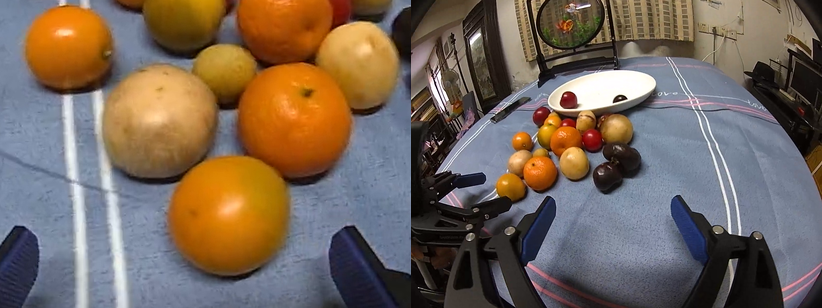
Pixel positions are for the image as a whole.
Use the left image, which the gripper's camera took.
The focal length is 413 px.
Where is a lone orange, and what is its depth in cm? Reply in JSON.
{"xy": [69, 48], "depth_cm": 16.3}
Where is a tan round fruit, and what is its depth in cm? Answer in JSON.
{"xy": [159, 122], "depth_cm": 13.9}
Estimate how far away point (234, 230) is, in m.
0.113
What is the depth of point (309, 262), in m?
0.132
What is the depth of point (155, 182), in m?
0.152
